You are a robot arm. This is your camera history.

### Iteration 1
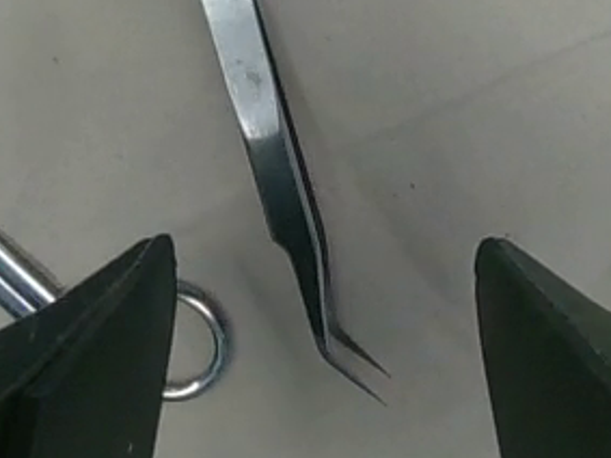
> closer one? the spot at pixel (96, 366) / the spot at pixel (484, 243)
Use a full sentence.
In this photo, of the spot at pixel (96, 366) and the spot at pixel (484, 243), the one closer to the camera is the spot at pixel (96, 366).
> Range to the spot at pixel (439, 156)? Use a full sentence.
The camera sees the spot at pixel (439, 156) at a depth of 0.167 m.
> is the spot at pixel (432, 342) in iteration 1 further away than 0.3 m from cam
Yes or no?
no

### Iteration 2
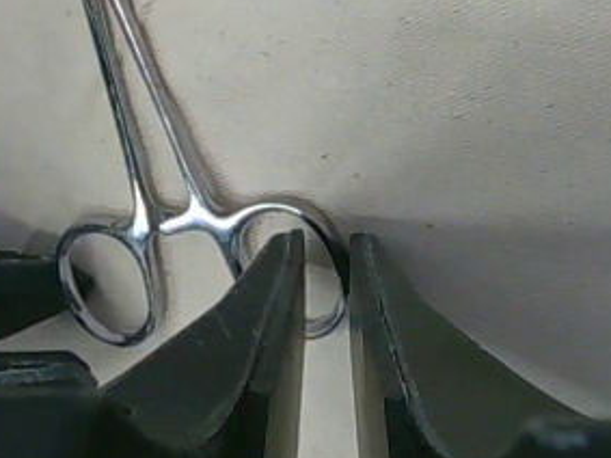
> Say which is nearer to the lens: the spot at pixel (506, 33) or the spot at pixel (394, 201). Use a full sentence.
In the comparison between the spot at pixel (506, 33) and the spot at pixel (394, 201), the closer to the camera is the spot at pixel (506, 33).
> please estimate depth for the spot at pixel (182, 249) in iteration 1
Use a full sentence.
The estimated depth of the spot at pixel (182, 249) in iteration 1 from the camera is 0.176 m.
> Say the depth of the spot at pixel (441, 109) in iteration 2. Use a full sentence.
The camera is separated from the spot at pixel (441, 109) in iteration 2 by 0.131 m.
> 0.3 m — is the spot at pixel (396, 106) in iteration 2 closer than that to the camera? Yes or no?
yes
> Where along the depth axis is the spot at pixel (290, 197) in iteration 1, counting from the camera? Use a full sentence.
The camera sees the spot at pixel (290, 197) in iteration 1 at a depth of 0.171 m.
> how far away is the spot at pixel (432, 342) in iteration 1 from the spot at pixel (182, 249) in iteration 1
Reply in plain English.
Straight-line distance, the spot at pixel (182, 249) in iteration 1 to the spot at pixel (432, 342) in iteration 1: 0.056 m.
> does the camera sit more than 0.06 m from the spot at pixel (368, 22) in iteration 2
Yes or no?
yes
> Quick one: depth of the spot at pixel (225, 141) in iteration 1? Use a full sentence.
Seen from the camera, the spot at pixel (225, 141) in iteration 1 lies at a depth of 0.168 m.
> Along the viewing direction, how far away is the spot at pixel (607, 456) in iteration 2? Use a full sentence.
The spot at pixel (607, 456) in iteration 2 has a depth from the camera of 0.033 m.
